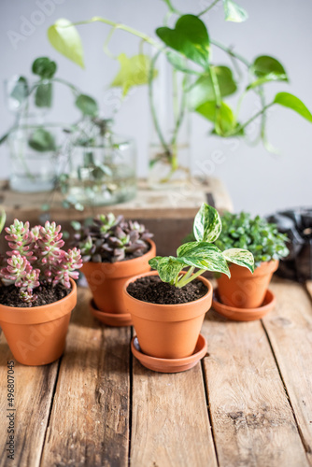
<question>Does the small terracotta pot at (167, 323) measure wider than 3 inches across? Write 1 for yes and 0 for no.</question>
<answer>1</answer>
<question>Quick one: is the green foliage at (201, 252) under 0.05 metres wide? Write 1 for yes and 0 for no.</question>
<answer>0</answer>
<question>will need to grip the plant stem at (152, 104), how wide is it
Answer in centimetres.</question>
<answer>0.6 centimetres.</answer>
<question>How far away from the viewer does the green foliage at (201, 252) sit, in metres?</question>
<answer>0.853 metres.</answer>
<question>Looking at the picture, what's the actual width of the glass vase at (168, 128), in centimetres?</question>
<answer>5.9 centimetres.</answer>
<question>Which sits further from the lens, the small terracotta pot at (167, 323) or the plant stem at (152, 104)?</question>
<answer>The plant stem.</answer>
